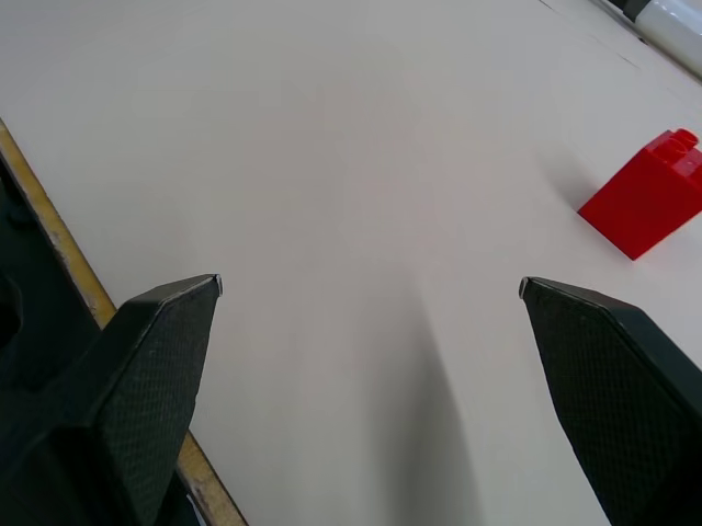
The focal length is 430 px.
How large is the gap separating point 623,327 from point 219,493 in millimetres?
83

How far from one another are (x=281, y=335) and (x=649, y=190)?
149 millimetres

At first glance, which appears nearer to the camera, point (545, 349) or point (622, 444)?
point (622, 444)

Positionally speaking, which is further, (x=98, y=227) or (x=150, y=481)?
(x=98, y=227)

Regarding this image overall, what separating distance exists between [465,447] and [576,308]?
0.05 meters

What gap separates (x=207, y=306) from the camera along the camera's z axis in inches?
3.64

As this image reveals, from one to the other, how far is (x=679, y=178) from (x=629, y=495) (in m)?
0.14

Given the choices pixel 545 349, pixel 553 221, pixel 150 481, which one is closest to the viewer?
pixel 150 481

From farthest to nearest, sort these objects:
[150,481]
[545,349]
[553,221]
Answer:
[553,221], [545,349], [150,481]

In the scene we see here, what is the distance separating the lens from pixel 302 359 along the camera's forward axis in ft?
0.37

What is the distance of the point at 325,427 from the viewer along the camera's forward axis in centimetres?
10.4

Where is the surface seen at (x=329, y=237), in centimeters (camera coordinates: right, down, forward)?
(-0.5, -0.8, 14.1)

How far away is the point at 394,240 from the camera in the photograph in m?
0.15

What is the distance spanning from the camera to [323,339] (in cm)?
11.8

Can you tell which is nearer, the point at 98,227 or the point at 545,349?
the point at 545,349

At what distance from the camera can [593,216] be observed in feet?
0.60

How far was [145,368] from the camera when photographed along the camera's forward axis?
0.207 feet

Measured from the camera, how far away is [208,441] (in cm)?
9.5

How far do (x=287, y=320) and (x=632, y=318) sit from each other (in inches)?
3.14

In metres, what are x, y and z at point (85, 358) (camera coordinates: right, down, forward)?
(-0.037, 0.014, 0.060)

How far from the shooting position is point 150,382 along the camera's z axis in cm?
6.5

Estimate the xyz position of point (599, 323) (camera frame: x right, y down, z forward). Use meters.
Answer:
(0.042, 0.010, 0.071)
